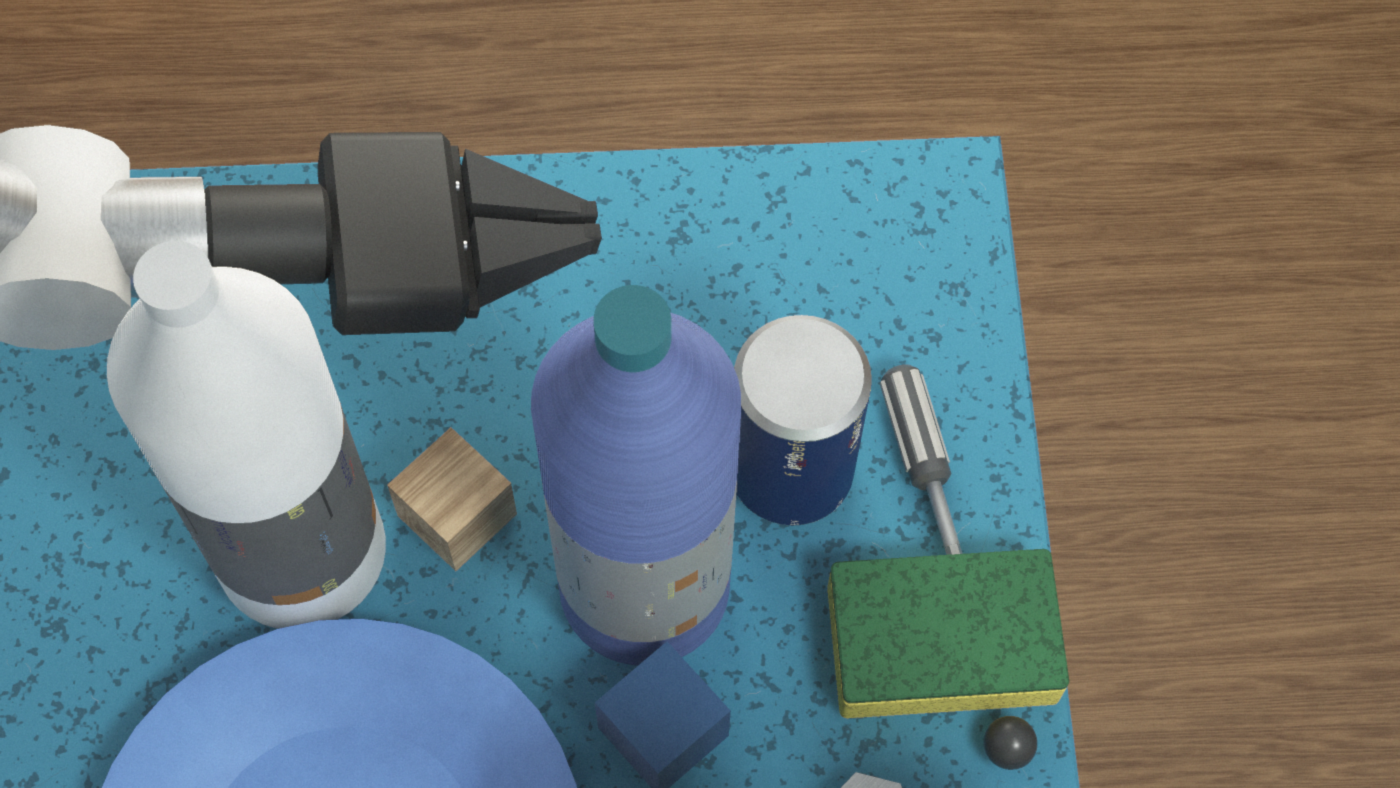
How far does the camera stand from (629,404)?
0.858 m

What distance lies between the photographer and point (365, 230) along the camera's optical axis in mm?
1038

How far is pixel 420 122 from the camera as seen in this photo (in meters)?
2.171

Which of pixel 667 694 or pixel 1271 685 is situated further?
pixel 1271 685

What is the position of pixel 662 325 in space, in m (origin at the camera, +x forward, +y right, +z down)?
(0.834, -0.014, -0.026)

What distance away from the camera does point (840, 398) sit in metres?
1.029

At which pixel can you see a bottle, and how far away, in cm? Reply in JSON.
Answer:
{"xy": [247, 436], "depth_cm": 89.4}

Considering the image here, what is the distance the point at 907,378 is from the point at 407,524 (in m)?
0.272

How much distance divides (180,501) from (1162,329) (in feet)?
4.308

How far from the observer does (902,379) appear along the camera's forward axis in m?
1.143

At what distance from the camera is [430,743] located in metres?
1.079

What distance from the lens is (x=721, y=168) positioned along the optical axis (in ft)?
4.000

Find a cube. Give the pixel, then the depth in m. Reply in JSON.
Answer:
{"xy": [663, 718], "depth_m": 1.043}

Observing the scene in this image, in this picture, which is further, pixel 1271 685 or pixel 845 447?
pixel 1271 685

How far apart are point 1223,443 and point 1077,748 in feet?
1.088

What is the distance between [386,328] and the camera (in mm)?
1045

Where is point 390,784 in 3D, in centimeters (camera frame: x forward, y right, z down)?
(107.2, -15.3, 19.3)

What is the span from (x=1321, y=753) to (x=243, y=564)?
1.203 metres

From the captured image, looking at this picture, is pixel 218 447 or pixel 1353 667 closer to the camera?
pixel 218 447
